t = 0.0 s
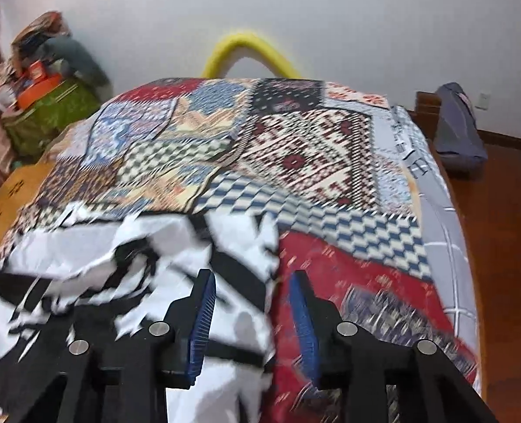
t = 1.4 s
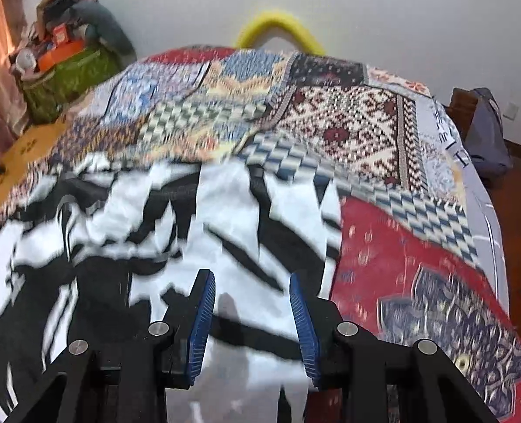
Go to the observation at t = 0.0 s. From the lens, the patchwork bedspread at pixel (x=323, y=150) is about 38.7 cm away.
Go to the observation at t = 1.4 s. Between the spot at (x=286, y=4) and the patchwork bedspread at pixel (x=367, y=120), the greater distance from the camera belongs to the spot at (x=286, y=4).
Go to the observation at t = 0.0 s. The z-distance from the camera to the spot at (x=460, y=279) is 24.5 cm.
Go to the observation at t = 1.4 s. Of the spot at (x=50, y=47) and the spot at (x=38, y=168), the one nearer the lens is the spot at (x=38, y=168).
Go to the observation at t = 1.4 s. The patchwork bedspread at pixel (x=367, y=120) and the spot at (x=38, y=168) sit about 61.7 cm from each other.
